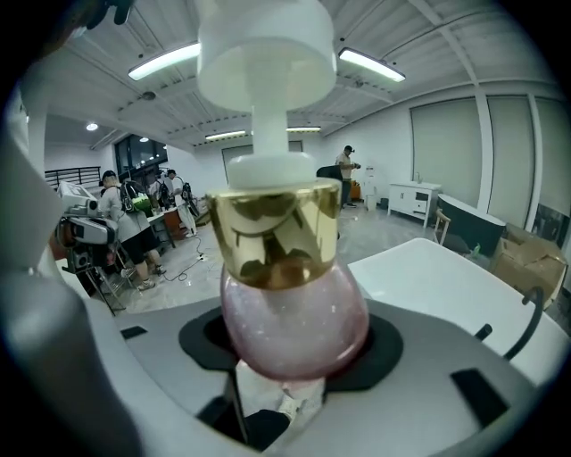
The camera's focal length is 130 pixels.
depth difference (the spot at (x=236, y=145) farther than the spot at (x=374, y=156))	1.57 m.
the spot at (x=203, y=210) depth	4.71 m.
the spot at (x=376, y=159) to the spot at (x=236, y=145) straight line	4.92 m.
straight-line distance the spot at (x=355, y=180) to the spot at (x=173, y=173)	5.14 m.
